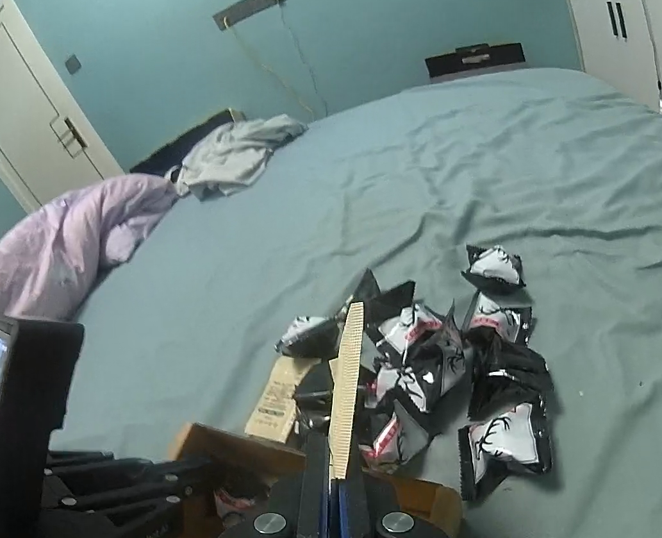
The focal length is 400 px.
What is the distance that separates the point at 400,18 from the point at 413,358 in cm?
168.4

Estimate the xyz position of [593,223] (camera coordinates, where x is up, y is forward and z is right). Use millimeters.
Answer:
(58, 335, 261)

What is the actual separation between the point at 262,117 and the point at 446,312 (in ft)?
5.71

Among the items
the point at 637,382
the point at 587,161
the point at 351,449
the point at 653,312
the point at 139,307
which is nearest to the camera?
the point at 351,449

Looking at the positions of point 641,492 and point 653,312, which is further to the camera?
point 653,312

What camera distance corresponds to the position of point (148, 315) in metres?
0.55

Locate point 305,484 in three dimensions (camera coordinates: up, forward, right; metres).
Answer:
(-0.052, 0.085, -0.006)

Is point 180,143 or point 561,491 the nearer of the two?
point 561,491

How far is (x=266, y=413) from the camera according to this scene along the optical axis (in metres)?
0.31

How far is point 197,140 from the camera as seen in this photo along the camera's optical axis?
1820 millimetres

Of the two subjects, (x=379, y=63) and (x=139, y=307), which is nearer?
(x=139, y=307)

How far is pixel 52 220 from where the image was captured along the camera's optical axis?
2.351 ft

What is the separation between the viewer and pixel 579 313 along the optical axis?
0.888 feet

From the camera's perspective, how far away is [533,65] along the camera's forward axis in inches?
56.74

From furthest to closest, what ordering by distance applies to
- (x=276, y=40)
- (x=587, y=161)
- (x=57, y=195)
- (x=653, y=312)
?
1. (x=57, y=195)
2. (x=276, y=40)
3. (x=587, y=161)
4. (x=653, y=312)

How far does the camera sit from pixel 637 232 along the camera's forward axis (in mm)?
303

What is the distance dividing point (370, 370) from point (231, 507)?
14.1cm

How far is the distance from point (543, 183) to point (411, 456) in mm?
354

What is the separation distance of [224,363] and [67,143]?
2306mm

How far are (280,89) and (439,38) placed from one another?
0.76 metres

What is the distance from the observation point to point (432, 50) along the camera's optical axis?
151.6cm

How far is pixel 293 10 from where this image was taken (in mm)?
1480

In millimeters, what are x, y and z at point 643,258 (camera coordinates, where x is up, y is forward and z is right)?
(25, 278, 282)
